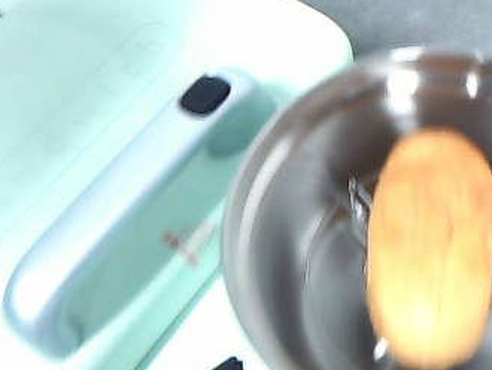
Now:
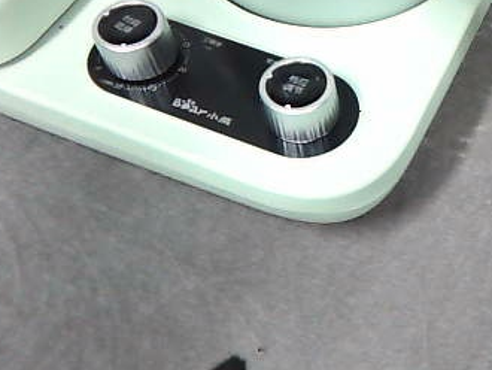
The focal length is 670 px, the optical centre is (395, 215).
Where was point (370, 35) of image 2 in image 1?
out of view
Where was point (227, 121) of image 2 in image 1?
out of view
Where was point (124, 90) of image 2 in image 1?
out of view
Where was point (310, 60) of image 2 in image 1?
out of view
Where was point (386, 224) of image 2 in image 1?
out of view
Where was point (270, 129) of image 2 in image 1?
out of view
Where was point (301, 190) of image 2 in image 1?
out of view
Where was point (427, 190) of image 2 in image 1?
out of view
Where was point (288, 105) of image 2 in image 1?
out of view
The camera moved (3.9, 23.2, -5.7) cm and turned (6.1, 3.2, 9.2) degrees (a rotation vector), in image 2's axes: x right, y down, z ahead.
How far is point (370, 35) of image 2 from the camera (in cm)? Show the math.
Same point in image 1: out of view, so can't triangulate
Depth: about 32.9 cm
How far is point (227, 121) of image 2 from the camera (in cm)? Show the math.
Same point in image 1: out of view, so can't triangulate
Depth: about 30.2 cm
